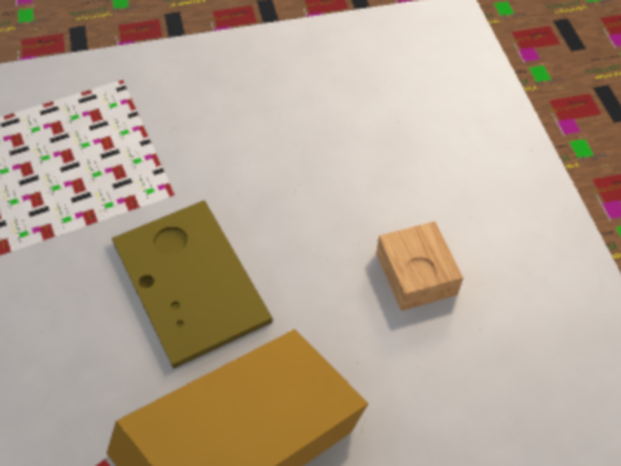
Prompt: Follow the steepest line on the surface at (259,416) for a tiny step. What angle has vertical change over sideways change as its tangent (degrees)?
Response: 24 deg

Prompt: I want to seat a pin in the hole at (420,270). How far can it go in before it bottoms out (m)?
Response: 0.004 meters

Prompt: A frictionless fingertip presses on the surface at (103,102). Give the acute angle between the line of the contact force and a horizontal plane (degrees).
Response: 90 deg

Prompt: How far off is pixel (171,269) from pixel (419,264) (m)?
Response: 0.271 meters

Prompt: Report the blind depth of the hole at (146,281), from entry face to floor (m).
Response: 0.009 meters

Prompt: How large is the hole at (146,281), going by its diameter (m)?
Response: 0.017 meters

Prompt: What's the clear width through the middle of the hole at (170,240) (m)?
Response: 0.038 meters

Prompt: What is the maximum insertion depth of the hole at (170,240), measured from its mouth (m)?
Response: 0.006 meters

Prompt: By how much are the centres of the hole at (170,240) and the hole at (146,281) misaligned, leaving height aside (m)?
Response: 0.058 meters

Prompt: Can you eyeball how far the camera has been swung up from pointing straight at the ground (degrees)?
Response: 34 deg

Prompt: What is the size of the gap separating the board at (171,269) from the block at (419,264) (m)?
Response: 0.136 meters

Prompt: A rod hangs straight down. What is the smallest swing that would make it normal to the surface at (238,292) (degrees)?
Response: 0 deg

